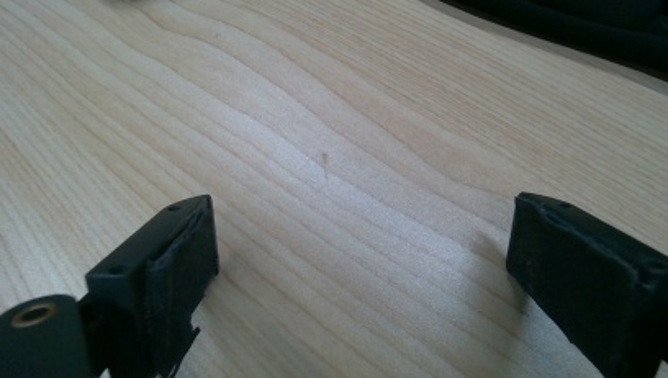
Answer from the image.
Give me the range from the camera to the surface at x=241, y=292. 9.8cm
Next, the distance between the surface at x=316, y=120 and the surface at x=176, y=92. 5.4cm
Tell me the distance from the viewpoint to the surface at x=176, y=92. 13.2cm
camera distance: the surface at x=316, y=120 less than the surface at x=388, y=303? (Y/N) N
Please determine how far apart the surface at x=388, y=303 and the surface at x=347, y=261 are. 1.6cm
